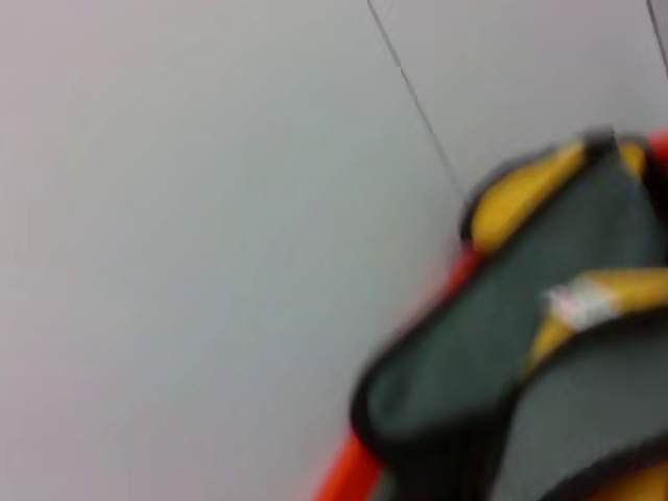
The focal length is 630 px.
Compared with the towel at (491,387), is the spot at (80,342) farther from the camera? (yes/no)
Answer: no
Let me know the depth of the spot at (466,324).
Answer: 30.7 cm
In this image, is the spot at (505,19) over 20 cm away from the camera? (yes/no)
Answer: yes
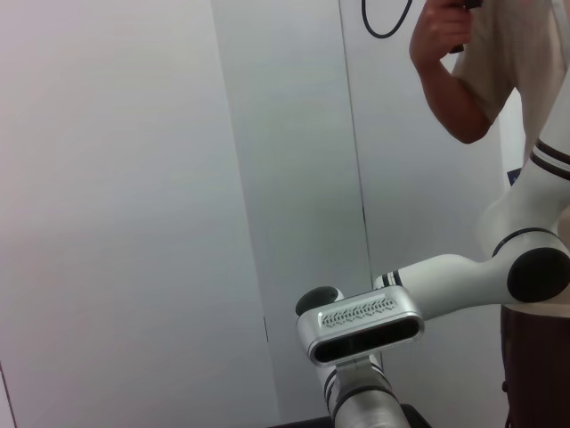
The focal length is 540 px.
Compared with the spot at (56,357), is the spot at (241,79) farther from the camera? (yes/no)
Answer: yes
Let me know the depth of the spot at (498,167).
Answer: 153.9 cm
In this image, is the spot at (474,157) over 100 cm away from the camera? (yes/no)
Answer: yes
